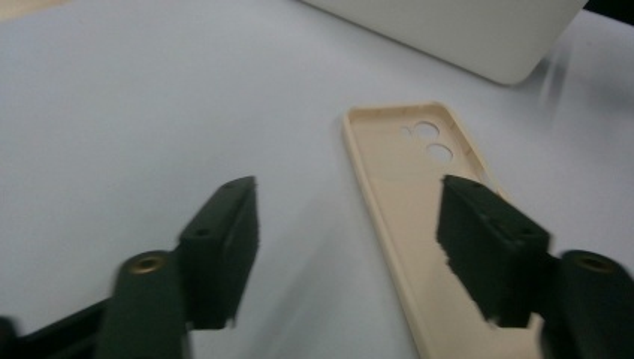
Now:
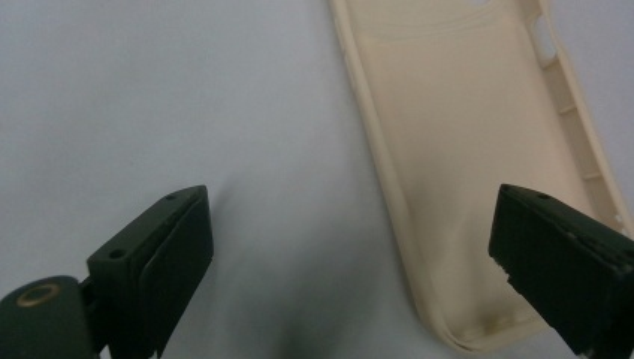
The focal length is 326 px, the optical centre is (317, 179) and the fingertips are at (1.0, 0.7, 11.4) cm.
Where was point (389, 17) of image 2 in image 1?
[388, 168]
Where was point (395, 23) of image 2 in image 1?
[392, 171]
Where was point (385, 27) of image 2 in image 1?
[386, 173]
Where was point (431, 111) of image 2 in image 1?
[420, 224]
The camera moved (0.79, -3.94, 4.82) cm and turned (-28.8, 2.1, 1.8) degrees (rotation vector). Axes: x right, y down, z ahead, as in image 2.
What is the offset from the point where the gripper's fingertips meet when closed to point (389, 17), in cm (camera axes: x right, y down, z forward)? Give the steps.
Match in image 1: (388, 168)
Lens distortion: small, but the point shifts too little to triangulate reliably
Depth: about 12.5 cm
Right of the camera = (x - centre x) * depth / focal length = (389 - 317) * 12.5 / 326 = 2.8 cm
Down from the camera = (y - centre y) * depth / focal length = (17 - 179) * 12.5 / 326 = -6.2 cm
Offset = (right, down, depth) - fingertips = (2.8, -6.2, 12.5) - (1.0, 0.7, 11.4) = (1.8, -6.9, 1.1) cm
Between the fingers? no
